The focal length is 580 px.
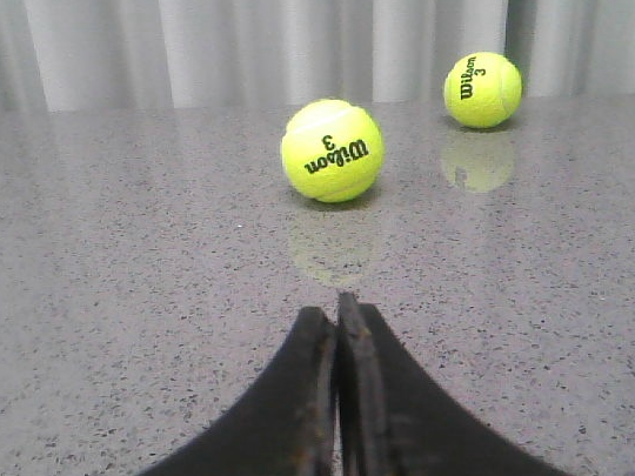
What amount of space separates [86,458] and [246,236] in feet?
0.557

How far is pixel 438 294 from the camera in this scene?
0.283 meters

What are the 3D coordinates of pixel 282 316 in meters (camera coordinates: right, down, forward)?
(-0.016, 0.037, 0.274)

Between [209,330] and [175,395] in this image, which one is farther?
[209,330]

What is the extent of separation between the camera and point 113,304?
0.293m

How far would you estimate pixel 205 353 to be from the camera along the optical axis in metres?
0.253

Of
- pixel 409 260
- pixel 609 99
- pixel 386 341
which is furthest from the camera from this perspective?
pixel 609 99

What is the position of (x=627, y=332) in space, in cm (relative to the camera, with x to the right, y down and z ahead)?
(13.4, 4.1, 24.9)

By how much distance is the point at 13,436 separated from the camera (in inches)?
8.55

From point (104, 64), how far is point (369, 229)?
1.459 ft

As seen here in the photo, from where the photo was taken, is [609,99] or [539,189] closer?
[539,189]

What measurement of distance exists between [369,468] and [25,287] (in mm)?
286

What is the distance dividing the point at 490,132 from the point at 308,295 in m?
0.312

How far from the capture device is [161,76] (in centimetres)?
65.6

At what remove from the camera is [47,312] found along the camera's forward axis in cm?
29.0

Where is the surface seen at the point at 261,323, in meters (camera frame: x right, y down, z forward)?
(-0.026, 0.040, 0.270)

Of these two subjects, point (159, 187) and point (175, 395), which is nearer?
point (175, 395)

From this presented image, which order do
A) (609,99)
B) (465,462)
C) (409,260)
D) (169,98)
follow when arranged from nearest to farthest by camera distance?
(465,462), (409,260), (609,99), (169,98)

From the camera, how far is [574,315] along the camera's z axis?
26.2 cm

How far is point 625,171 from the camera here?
41.6 cm

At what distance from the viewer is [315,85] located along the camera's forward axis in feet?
2.125

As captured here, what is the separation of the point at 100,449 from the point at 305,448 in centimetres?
16.5

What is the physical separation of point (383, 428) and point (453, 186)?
34.9 cm
